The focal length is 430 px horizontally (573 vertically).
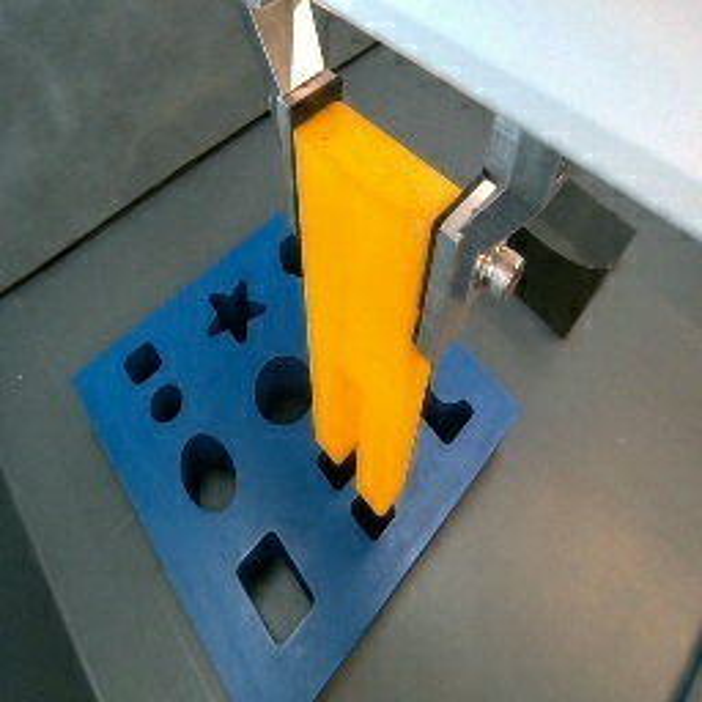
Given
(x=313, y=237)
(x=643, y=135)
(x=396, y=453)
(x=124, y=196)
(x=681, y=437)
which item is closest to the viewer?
(x=643, y=135)

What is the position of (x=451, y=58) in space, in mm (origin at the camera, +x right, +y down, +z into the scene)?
(19, -40, 76)

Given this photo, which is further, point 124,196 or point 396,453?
point 124,196

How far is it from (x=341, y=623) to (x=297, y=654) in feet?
0.088

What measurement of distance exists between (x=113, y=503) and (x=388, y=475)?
22.4cm

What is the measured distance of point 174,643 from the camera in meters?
0.278

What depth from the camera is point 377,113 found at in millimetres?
510

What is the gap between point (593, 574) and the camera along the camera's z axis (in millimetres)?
304

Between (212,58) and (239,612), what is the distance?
414mm

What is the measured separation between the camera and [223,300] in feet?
1.102

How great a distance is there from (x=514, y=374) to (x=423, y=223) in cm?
29.0

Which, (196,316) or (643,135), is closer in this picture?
(643,135)

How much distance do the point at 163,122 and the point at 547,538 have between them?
0.452 metres

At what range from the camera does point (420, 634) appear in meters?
0.285

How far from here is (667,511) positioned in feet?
1.065

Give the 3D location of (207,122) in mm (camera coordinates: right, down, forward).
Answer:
(-146, -187, 459)

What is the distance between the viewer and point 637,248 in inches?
17.12

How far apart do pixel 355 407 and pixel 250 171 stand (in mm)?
320

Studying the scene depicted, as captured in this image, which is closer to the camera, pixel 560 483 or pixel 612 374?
pixel 560 483

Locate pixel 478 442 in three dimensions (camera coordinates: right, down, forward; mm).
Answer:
(92, 45, 289)

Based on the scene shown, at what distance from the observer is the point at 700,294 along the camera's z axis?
41.2cm

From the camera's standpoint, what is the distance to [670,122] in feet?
0.200

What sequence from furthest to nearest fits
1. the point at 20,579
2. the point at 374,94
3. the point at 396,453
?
the point at 374,94
the point at 20,579
the point at 396,453
